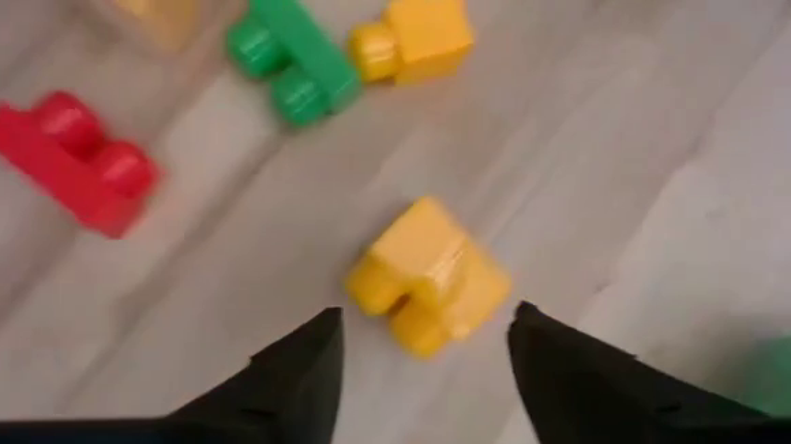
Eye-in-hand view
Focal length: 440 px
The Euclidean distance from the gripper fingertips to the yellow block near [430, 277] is ten centimetres.
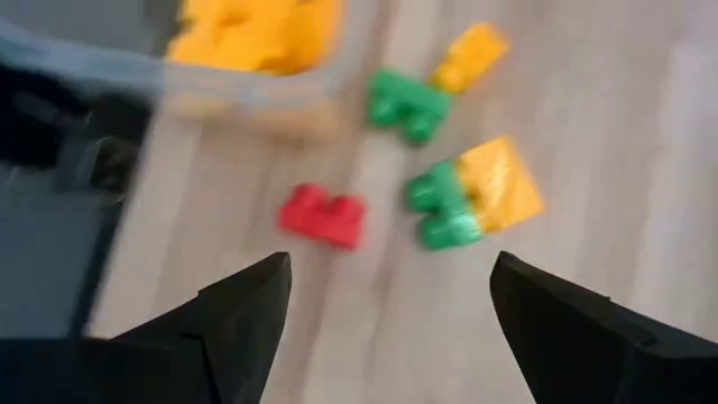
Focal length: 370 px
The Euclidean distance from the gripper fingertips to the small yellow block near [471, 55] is twenty-two centimetres.
